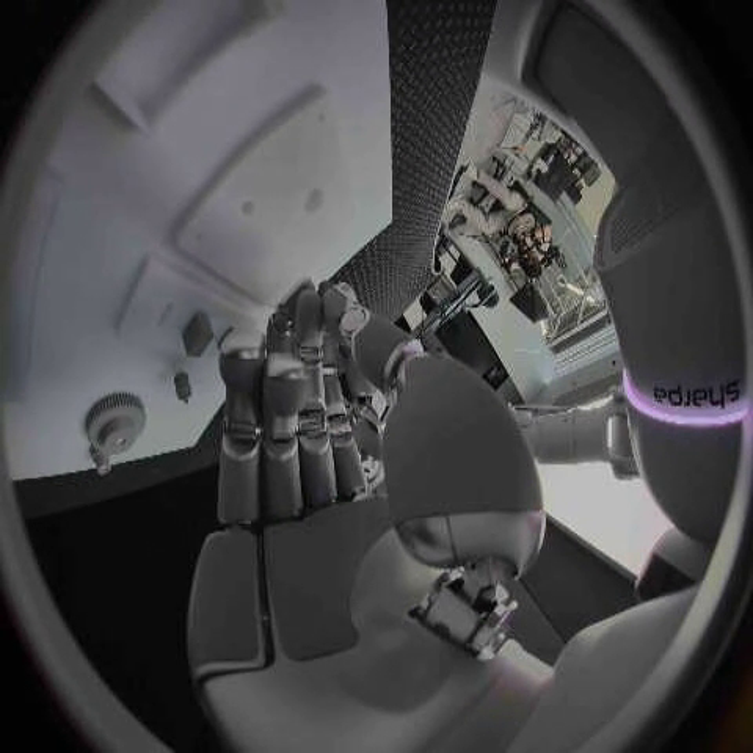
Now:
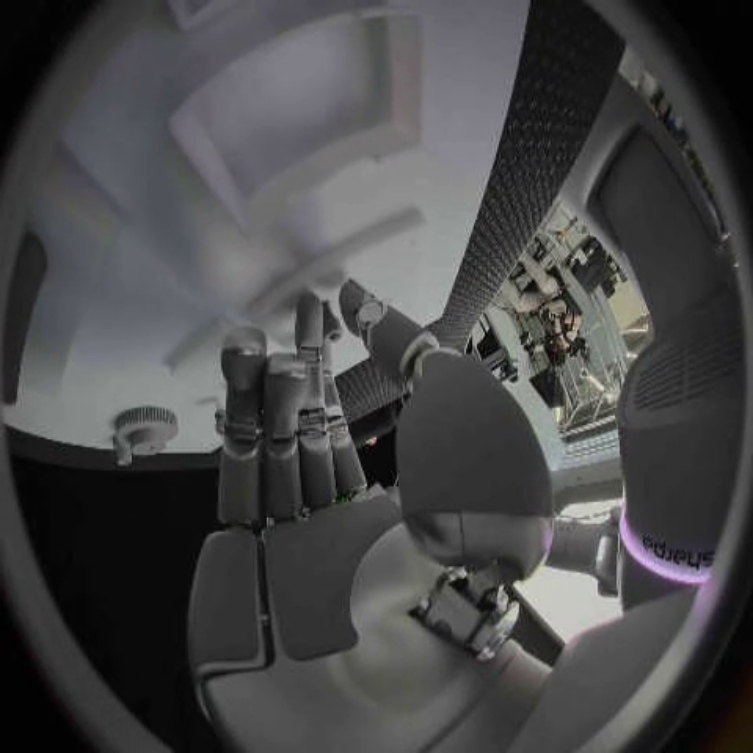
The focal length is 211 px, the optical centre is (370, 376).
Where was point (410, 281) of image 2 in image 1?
[338, 173]
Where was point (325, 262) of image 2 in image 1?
[238, 165]
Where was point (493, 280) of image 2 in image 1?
[439, 173]
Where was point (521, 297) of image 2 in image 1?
[488, 219]
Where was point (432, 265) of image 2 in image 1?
[357, 153]
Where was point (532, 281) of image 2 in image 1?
[496, 201]
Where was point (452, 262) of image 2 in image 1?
[381, 149]
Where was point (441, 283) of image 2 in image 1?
[377, 176]
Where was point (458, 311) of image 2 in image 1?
[410, 216]
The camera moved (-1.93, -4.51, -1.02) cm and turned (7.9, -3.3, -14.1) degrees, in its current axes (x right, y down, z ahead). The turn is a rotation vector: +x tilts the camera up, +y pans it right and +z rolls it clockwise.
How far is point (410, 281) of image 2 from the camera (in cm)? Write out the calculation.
In image 1: (338, 173)
Lens distortion: too large to triangulate
Depth ≈ 15.6 cm
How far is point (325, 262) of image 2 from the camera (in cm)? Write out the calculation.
In image 1: (238, 165)
Lens distortion: too large to triangulate
Depth ≈ 10.6 cm
